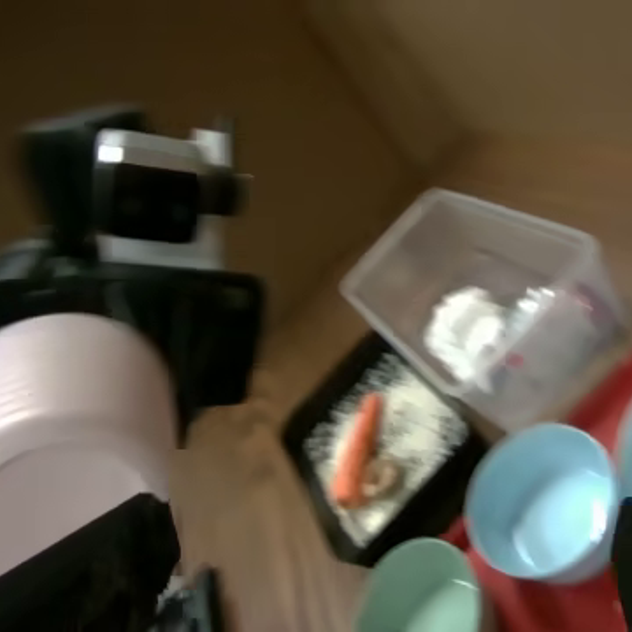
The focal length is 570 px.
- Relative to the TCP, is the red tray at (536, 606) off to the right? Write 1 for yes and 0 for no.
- 1
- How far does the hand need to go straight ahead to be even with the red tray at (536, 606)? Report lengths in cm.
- 21.7 centimeters
